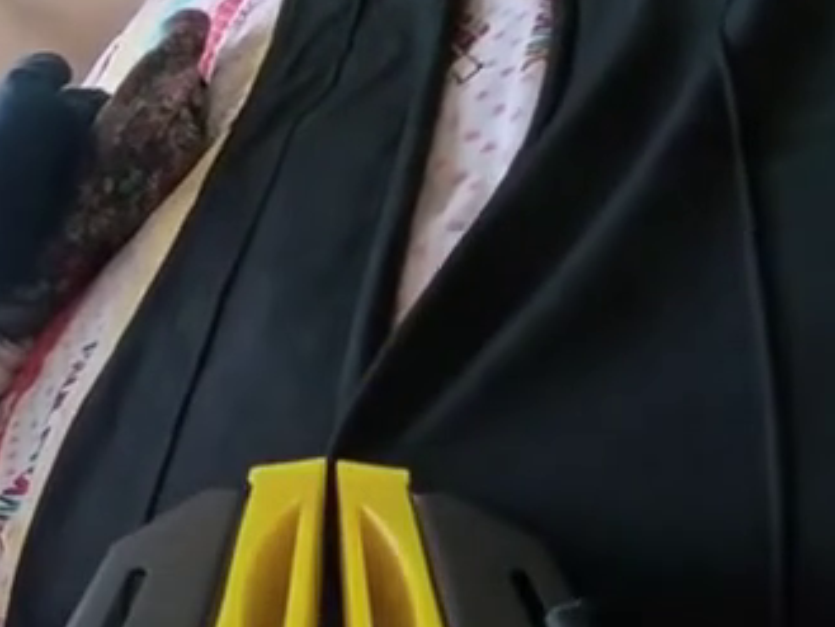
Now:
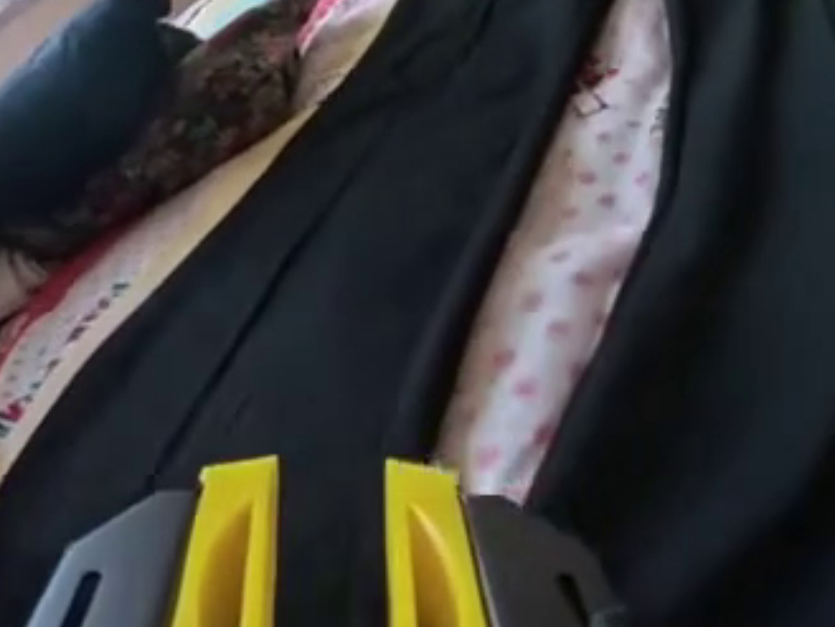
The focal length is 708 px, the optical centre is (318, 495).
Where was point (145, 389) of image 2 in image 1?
[127, 437]
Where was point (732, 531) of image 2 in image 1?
[642, 439]
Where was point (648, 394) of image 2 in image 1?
[550, 332]
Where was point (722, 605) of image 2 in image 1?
[643, 508]
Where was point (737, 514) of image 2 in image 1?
[644, 421]
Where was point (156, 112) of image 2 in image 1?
[83, 175]
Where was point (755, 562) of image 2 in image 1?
[667, 461]
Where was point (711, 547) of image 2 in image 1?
[626, 457]
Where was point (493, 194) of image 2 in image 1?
[393, 178]
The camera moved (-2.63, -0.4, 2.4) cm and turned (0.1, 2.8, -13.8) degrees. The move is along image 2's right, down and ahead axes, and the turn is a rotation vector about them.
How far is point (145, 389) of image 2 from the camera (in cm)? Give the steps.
Same point in image 1: (127, 437)
Lens distortion: small
Corrected for the turn = (127, 437) rotated by (-0.1, -2.8, 13.8) degrees = (109, 389)
Disparity in x = 109 - 145 = -36 px
Pixels from centre = 109 - 318 = -209 px
Depth = (focal length · move right - pixels from centre · move ahead) / disparity = (708 · (-2.63) - (-209) · 2.4) / (-36) = (-1862.04 - (-501.6)) / (-36) = -1360.44 / (-36) = 37.8 cm
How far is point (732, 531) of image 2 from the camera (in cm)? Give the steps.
Same point in image 1: (642, 439)
Lens distortion: too large to triangulate
Depth by eye ≈ 17.2 cm
